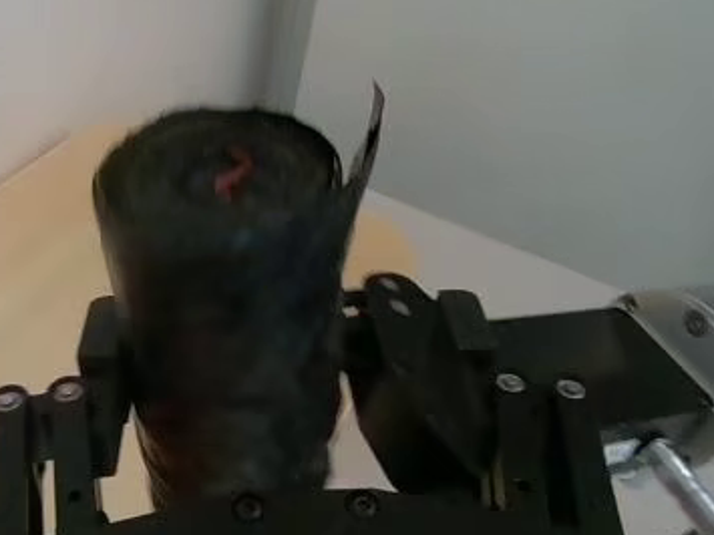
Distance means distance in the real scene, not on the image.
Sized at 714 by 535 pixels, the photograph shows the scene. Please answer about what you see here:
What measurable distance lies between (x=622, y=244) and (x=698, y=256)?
0.087m

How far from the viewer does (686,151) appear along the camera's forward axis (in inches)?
36.86

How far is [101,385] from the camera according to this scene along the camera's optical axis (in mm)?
156

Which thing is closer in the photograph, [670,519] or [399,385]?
[399,385]

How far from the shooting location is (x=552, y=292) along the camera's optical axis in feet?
2.516

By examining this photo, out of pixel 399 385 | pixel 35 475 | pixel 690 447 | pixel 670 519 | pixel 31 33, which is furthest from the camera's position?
pixel 670 519

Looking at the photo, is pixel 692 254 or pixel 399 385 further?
pixel 692 254

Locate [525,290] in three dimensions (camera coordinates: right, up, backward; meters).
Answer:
(0.154, -0.021, -0.759)

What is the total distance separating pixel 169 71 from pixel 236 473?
62.5cm

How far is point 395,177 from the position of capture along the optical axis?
1.045m

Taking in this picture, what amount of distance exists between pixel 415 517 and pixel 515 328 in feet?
0.364

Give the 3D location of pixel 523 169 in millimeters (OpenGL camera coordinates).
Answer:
(200, 119, -994)

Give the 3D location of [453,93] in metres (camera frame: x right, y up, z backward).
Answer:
(0.113, 0.208, -0.962)

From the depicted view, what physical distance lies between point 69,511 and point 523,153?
90.4 cm

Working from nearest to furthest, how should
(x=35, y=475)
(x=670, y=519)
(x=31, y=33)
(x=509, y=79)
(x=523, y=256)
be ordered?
(x=35, y=475)
(x=31, y=33)
(x=670, y=519)
(x=523, y=256)
(x=509, y=79)

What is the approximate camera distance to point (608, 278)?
1049mm

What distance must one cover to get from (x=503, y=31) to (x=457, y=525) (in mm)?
856

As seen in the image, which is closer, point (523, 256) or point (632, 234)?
point (523, 256)

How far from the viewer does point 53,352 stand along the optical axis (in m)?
0.513

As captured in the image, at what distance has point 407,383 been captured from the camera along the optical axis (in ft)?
0.584

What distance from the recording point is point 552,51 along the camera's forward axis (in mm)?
906

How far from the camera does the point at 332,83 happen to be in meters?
0.993

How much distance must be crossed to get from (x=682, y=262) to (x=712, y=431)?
0.844 metres
